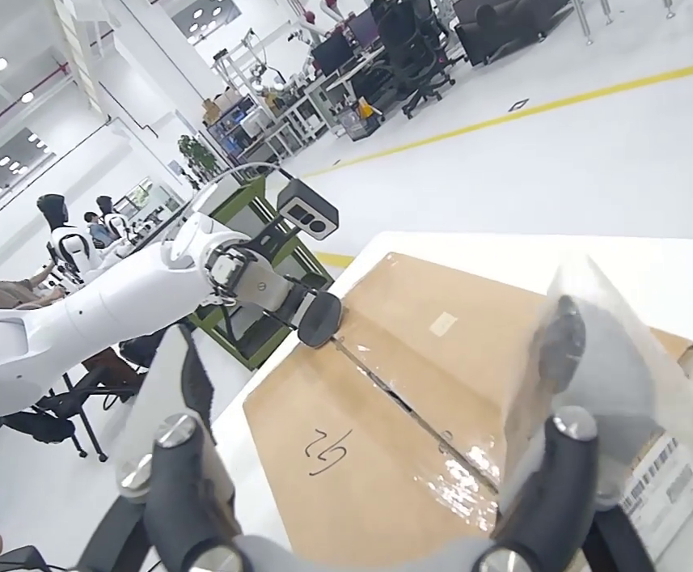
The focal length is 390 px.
Of pixel (643, 187) and pixel (61, 507), the one in front from the camera's view is pixel (643, 187).
Relative to the camera, pixel (125, 102) sits at a depth of 5.63 meters.
Measured point to point, pixel (609, 371) and pixel (118, 364) are 3.16 meters apart.
Pixel (112, 90) sits 5.56 meters from the camera.
The image puts pixel (118, 364) at a depth of 2.73 meters.
Checking pixel (336, 505) against pixel (609, 371), the one with less depth is pixel (609, 371).
The estimated distance from pixel (643, 187) to pixel (112, 90) is 6.46 meters.
